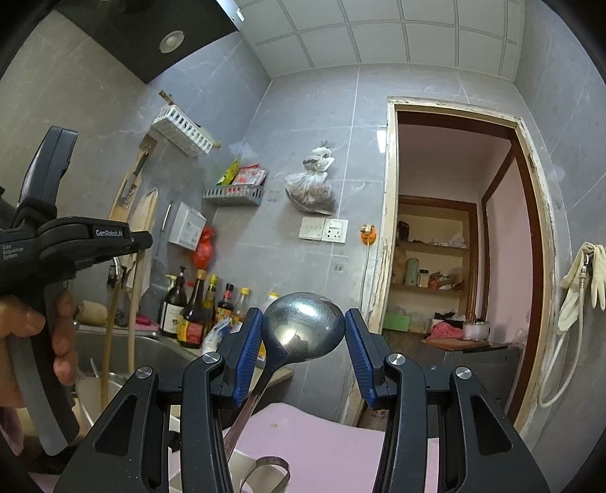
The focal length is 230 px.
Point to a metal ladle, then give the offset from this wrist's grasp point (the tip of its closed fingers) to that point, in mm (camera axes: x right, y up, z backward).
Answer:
(303,326), offset (0, 1, 21)

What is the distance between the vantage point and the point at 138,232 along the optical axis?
0.188m

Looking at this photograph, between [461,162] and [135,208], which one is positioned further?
[461,162]

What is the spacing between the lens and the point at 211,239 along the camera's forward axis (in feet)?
3.184

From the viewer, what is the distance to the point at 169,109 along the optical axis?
59.5 cm

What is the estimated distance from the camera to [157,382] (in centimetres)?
6.2

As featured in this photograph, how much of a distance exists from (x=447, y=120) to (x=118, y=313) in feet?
5.306

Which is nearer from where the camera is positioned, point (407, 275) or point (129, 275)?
point (129, 275)

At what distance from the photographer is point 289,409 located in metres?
0.403

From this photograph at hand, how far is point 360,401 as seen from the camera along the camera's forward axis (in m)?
0.636

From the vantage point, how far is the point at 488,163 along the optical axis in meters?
1.350

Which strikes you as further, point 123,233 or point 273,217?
point 273,217

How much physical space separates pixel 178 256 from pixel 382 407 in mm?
958

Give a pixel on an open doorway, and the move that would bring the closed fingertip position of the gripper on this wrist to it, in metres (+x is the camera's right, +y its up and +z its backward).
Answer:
(455,247), offset (1.356, 0.092, -1.598)

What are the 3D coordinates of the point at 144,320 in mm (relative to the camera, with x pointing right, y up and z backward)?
(-558, -238, -670)

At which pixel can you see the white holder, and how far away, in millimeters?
[182,129], 652 millimeters

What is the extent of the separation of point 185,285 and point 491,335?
1.877 meters

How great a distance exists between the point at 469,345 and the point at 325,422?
3.119 feet

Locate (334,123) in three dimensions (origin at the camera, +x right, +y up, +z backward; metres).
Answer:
(0.154, 0.595, -0.948)

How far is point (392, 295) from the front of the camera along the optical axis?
1.907 m
